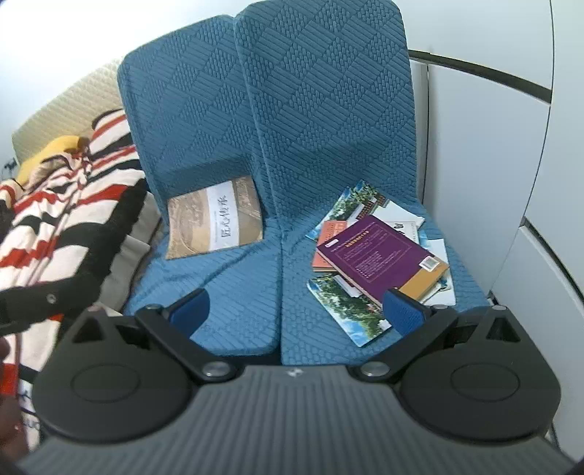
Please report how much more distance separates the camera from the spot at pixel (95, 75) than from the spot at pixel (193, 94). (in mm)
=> approximately 589 mm
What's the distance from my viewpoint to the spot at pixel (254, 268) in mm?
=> approximately 583 mm
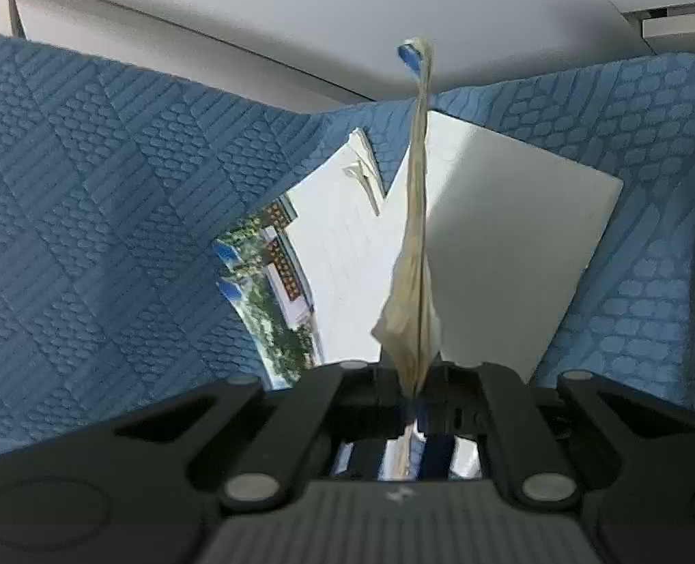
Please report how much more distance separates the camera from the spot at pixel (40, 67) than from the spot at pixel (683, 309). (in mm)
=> approximately 152 mm
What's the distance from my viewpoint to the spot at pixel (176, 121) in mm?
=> approximately 414 mm
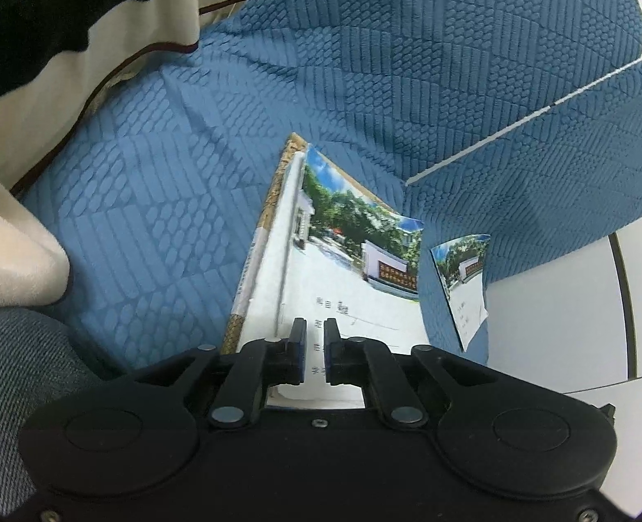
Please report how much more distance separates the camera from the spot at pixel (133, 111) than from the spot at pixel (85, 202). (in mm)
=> approximately 36 mm
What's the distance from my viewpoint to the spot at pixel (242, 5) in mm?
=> approximately 280 mm
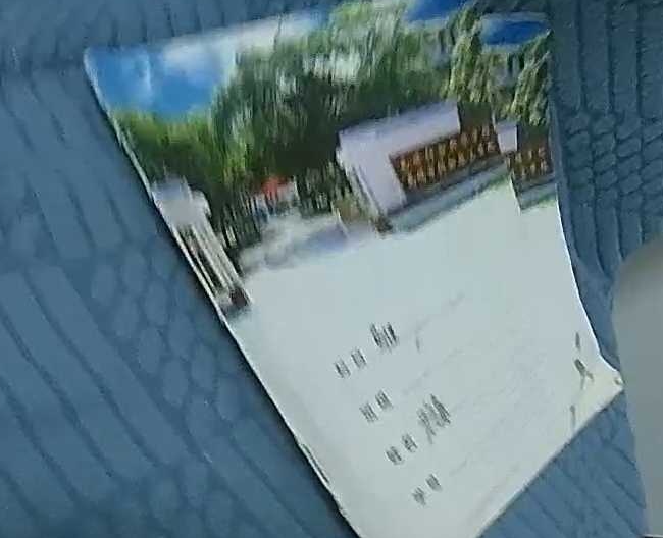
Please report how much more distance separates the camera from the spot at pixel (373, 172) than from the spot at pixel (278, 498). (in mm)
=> approximately 80 mm
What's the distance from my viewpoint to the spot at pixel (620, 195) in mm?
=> approximately 368 mm
